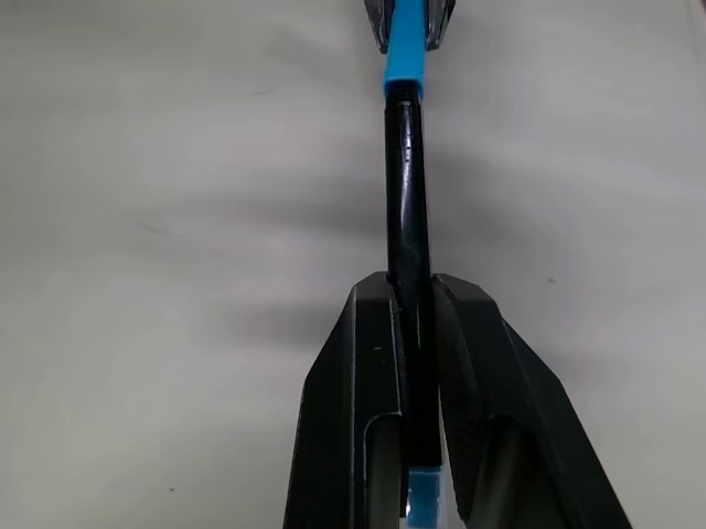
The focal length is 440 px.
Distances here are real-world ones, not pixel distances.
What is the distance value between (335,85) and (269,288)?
9.5cm

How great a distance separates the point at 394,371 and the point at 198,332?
4.11 inches

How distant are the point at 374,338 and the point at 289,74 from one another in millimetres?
152

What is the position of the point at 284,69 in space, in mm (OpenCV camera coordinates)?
(-27, -83, 185)

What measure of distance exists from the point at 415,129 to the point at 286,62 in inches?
4.33

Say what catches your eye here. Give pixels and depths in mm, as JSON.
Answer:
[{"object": "marker", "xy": [406, 187], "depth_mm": 98}]

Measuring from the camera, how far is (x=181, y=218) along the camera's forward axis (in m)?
0.158

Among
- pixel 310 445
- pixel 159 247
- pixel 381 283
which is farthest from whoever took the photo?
pixel 159 247

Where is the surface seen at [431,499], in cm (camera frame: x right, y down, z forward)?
(1.6, 4.6, 8.4)

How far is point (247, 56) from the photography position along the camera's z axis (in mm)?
182

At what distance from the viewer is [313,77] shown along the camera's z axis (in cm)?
18.8

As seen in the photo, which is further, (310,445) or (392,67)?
(392,67)

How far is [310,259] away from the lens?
168 millimetres

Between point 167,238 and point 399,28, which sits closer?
point 399,28

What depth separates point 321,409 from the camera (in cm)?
6.1

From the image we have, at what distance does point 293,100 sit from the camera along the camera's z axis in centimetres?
18.3

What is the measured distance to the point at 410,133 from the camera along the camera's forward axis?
10.1cm

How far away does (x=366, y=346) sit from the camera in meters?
0.068
